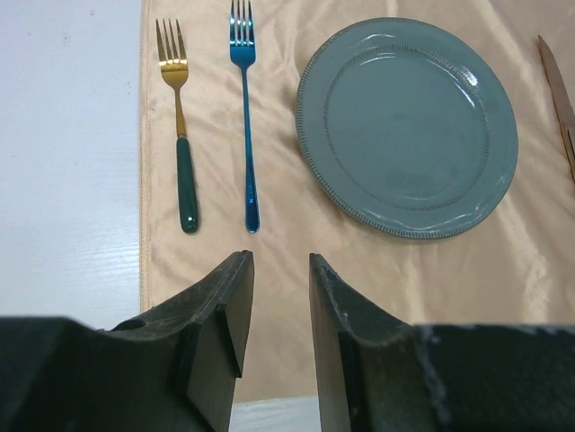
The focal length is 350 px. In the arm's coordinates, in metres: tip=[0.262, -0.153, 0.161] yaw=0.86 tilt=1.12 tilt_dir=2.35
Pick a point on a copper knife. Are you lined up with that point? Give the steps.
Copper knife: pixel (558, 81)
Going straight down, the gripper lands at: (257, 277)
Error right in the image ≈ 0.323 m
Error up in the image ≈ 0.217 m
Image right, in the arm's axes = (cos(yaw), sin(yaw)) = (cos(0.86), sin(0.86)) = (0.652, 0.758)
Image up, in the arm's axes = (-sin(yaw), cos(yaw)) = (-0.758, 0.652)
Move = error right × image right + error up × image up = 0.323 × (0.652, 0.758) + 0.217 × (-0.758, 0.652) = (0.046, 0.386) m
New position = tip + move = (0.262, -0.153) + (0.046, 0.386) = (0.308, 0.233) m
Distance to move = √(0.046² + 0.386²) = 0.389 m
Lined up (within 0.02 m)? 0.389 ≥ 0.02, so no
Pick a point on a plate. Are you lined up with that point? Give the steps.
Plate: pixel (406, 126)
Going straight down, the gripper lands at: (257, 277)
Error right in the image ≈ 0.135 m
Error up in the image ≈ 0.143 m
Image right, in the arm's axes = (cos(yaw), sin(yaw)) = (cos(0.86), sin(0.86)) = (0.652, 0.758)
Image up, in the arm's axes = (-sin(yaw), cos(yaw)) = (-0.758, 0.652)
Move = error right × image right + error up × image up = 0.135 × (0.652, 0.758) + 0.143 × (-0.758, 0.652) = (-0.020, 0.196) m
New position = tip + move = (0.262, -0.153) + (-0.020, 0.196) = (0.242, 0.043) m
Distance to move = √((-0.020)² + 0.196²) = 0.197 m
Lined up (within 0.02 m)? 0.197 ≥ 0.02, so no
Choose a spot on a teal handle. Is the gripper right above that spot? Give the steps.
Teal handle: pixel (186, 184)
Going straight down, the gripper lands at: (257, 277)
Error right in the image ≈ -0.061 m
Error up in the image ≈ 0.073 m
Image right, in the arm's axes = (cos(yaw), sin(yaw)) = (cos(0.86), sin(0.86)) = (0.652, 0.758)
Image up, in the arm's axes = (-sin(yaw), cos(yaw)) = (-0.758, 0.652)
Move = error right × image right + error up × image up = -0.061 × (0.652, 0.758) + 0.073 × (-0.758, 0.652) = (-0.095, 0.001) m
New position = tip + move = (0.262, -0.153) + (-0.095, 0.001) = (0.167, -0.152) m
Distance to move = √((-0.095)² + 0.001²) = 0.095 m
Lined up (within 0.02 m)? 0.095 ≥ 0.02, so no
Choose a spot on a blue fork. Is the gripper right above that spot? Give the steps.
Blue fork: pixel (243, 38)
Going straight down, the gripper lands at: (257, 277)
Error right in the image ≈ -0.021 m
Error up in the image ≈ 0.221 m
Image right, in the arm's axes = (cos(yaw), sin(yaw)) = (cos(0.86), sin(0.86)) = (0.652, 0.758)
Image up, in the arm's axes = (-sin(yaw), cos(yaw)) = (-0.758, 0.652)
Move = error right × image right + error up × image up = -0.021 × (0.652, 0.758) + 0.221 × (-0.758, 0.652) = (-0.181, 0.128) m
New position = tip + move = (0.262, -0.153) + (-0.181, 0.128) = (0.081, -0.025) m
Distance to move = √((-0.181)² + 0.128²) = 0.222 m
Lined up (within 0.02 m)? 0.222 ≥ 0.02, so no
